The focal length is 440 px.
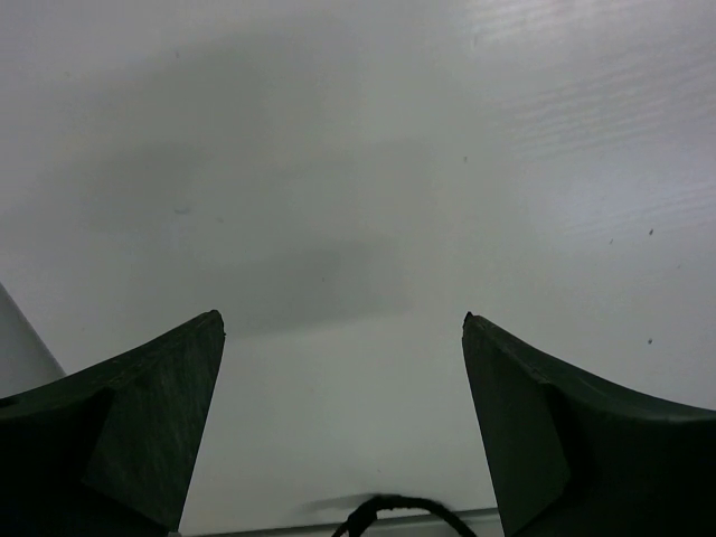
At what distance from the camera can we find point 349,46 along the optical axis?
0.202m

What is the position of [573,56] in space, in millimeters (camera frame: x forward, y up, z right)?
(197, 97, 96)

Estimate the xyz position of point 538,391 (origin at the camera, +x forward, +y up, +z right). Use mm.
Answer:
(87, -24, 35)

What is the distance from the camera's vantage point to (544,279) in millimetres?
249

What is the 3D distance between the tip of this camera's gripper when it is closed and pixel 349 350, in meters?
0.137

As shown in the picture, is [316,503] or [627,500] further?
[316,503]

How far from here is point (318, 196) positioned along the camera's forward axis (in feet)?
0.776

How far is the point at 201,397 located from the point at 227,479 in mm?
262

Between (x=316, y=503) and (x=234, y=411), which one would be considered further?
(x=316, y=503)

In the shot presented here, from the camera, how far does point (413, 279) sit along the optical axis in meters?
0.255

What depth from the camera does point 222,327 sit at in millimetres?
151

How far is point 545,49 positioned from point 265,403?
0.270m

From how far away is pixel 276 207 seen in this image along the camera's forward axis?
0.790 ft

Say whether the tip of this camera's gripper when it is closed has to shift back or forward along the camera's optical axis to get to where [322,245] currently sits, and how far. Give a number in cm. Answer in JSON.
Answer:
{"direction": "forward", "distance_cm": 10.1}

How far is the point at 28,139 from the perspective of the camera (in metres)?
0.234

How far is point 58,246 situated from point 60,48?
0.113 metres

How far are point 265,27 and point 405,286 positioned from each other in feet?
0.498

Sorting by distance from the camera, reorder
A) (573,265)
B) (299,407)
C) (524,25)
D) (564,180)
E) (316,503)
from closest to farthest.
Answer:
(524,25), (564,180), (573,265), (299,407), (316,503)

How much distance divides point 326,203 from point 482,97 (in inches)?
3.72

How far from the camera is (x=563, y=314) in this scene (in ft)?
0.848

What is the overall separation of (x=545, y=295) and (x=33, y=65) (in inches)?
11.68

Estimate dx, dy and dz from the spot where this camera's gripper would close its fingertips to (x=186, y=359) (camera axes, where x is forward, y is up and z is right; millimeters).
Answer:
(-32, -6, -41)

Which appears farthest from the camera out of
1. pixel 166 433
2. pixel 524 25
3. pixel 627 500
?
pixel 524 25

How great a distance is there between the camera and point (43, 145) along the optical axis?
0.235 m

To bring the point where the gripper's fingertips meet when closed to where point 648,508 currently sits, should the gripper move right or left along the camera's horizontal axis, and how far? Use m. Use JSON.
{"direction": "right", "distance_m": 0.045}

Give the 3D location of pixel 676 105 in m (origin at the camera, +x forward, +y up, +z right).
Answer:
(0.203, 0.077, 0.147)
